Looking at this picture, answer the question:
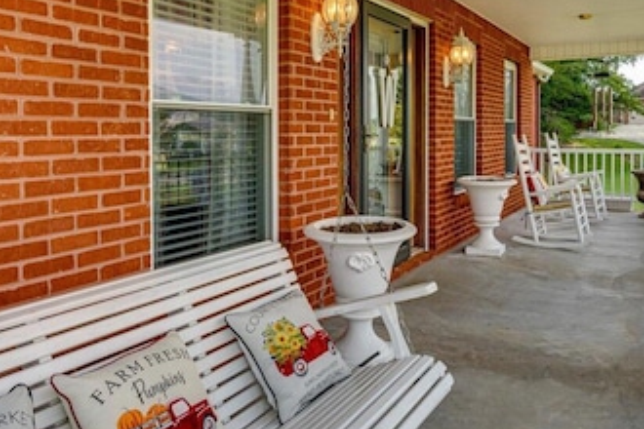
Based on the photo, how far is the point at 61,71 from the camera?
6.59 feet

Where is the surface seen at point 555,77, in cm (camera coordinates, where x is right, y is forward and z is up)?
(714, 1680, 421)

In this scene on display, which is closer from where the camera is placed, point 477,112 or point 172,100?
point 172,100

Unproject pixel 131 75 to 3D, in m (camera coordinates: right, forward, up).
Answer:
(-0.74, 2.26, 0.55)

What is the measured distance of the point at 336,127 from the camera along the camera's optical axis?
3672mm

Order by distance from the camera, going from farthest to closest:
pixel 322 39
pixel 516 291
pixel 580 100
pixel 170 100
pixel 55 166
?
pixel 580 100 → pixel 516 291 → pixel 322 39 → pixel 170 100 → pixel 55 166

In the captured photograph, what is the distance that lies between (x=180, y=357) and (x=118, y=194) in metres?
0.77

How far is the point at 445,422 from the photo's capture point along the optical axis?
2.50 meters

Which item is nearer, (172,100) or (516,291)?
(172,100)

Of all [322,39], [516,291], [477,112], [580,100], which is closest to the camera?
[322,39]

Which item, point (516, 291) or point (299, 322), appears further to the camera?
point (516, 291)

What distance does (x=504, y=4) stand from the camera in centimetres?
560

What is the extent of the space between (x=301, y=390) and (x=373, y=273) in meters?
0.85

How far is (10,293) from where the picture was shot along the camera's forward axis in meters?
1.96

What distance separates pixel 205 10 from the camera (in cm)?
270

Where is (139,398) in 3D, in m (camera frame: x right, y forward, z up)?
(-0.47, 1.63, -0.47)

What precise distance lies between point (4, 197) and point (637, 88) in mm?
32121

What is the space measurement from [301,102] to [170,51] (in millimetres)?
930

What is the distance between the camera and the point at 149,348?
1.79 m

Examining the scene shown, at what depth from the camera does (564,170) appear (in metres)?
7.80

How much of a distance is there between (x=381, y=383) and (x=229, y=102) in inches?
62.3

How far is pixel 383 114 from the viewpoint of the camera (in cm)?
445

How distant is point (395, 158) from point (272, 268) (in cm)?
251
